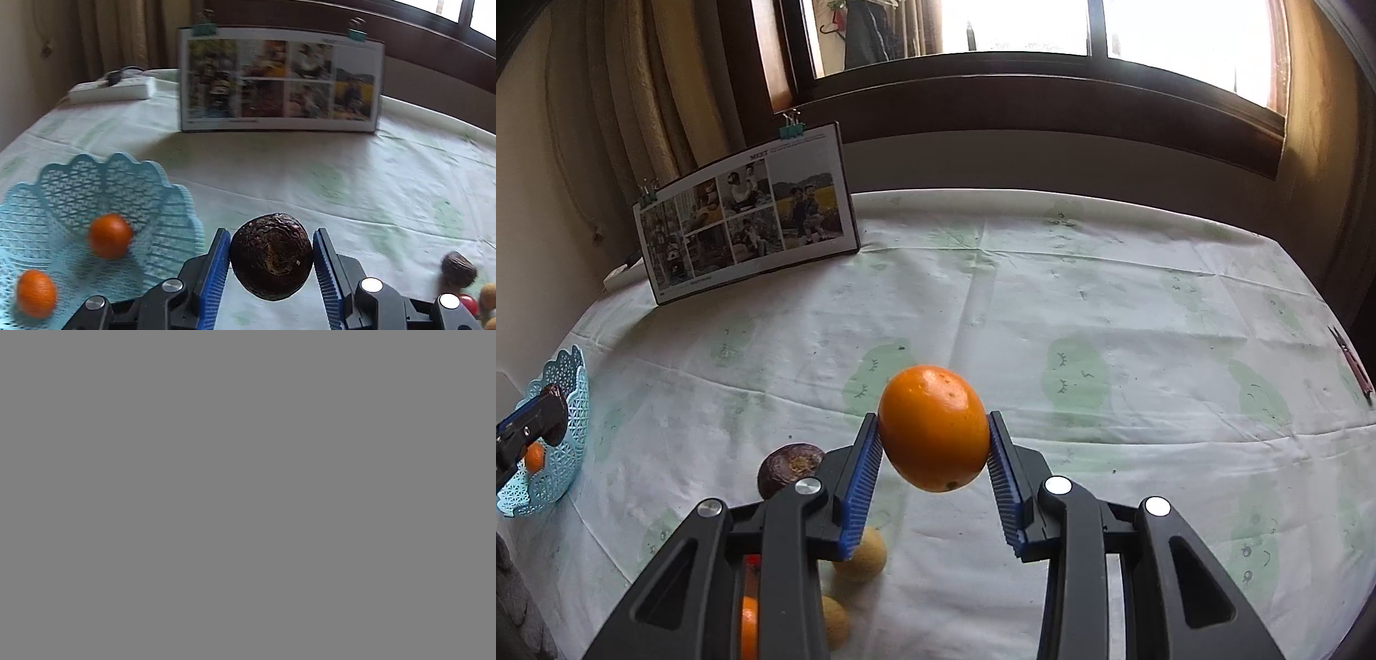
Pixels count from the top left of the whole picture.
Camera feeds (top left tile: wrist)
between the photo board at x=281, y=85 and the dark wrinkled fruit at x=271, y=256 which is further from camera Probably the photo board.
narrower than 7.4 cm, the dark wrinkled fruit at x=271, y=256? Yes
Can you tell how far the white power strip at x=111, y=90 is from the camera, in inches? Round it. Looks like 16 in.
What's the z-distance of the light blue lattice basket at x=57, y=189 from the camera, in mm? 192 mm or so.
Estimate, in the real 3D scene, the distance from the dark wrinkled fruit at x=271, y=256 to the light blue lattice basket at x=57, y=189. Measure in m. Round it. Looks like 0.22 m.
